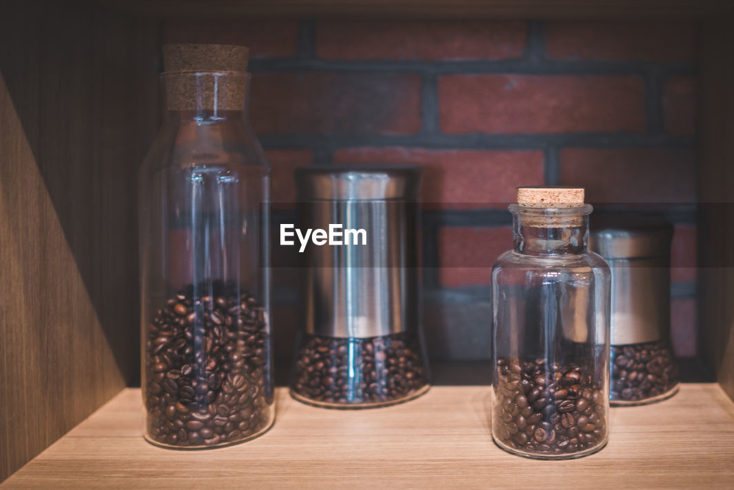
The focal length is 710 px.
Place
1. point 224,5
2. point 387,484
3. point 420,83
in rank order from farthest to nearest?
point 420,83 > point 224,5 > point 387,484

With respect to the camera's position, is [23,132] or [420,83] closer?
[23,132]

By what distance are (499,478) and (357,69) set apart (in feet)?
1.71

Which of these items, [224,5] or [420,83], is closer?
[224,5]

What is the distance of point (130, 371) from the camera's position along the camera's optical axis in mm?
836

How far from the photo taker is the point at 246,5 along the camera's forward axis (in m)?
0.72

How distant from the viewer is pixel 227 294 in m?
0.67

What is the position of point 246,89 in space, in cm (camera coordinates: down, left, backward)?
(-15, 11, -68)

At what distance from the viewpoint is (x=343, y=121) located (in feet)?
2.91

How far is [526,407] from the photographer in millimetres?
616

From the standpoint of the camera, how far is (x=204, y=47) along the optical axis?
2.08 feet

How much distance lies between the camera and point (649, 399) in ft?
2.39

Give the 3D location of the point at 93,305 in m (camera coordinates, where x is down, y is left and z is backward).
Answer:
(0.06, 0.28, -0.74)

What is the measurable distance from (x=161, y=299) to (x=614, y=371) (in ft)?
1.49

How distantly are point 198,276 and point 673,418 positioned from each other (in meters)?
0.48

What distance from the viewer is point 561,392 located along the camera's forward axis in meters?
0.61

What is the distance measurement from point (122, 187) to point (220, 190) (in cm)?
18

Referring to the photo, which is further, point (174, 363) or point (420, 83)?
point (420, 83)

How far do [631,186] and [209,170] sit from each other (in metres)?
0.52

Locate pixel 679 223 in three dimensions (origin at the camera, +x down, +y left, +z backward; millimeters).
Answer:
(-26, -388, -875)

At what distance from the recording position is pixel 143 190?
0.68 metres

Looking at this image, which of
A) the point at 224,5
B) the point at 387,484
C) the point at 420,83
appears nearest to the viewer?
the point at 387,484

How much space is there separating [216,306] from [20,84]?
25 cm
